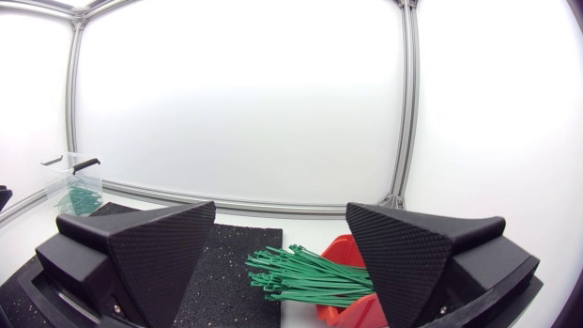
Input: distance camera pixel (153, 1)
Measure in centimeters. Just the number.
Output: 45.9
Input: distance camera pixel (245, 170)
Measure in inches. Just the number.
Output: 25.3
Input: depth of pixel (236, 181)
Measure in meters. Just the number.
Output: 0.651
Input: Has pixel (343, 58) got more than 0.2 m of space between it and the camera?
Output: yes
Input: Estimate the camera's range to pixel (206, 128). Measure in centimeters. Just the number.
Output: 60.0
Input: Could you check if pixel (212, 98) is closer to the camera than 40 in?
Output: yes
